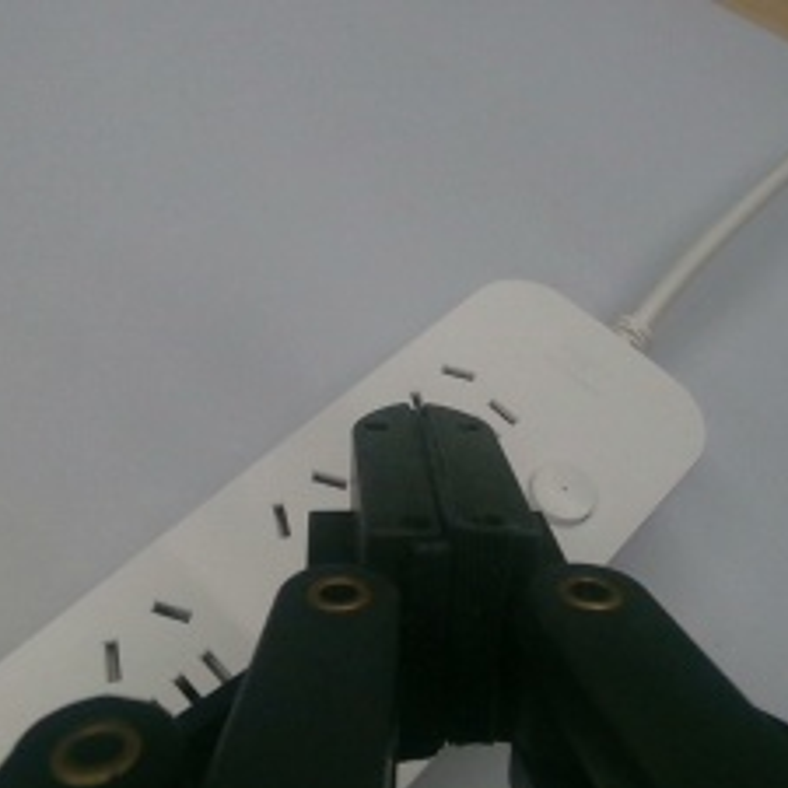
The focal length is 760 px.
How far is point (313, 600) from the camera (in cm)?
7.1
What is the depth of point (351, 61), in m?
0.289
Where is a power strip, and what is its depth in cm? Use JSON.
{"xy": [520, 358], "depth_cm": 18.2}
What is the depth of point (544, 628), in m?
0.066
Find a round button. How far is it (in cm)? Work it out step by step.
Location: (562, 488)
Opposite edges: (542, 470), (587, 515)
Apparent size = sqrt((587 - 542)^2 + (515 - 470)^2) = 64 px
Real size: about 1.3 cm
Distance from the camera = focal length * real size / apparent size = 760 * 1.3 / 64 = 15.4 cm
